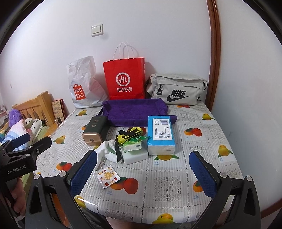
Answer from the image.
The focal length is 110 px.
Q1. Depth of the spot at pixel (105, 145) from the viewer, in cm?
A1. About 35.3 centimetres

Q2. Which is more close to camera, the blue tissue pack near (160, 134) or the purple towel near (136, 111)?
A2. The blue tissue pack

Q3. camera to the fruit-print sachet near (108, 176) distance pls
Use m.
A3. About 0.292 metres

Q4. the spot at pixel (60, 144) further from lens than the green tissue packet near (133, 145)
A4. Yes

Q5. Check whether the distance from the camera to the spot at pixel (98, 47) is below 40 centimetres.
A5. No

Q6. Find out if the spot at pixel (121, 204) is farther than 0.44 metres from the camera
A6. No

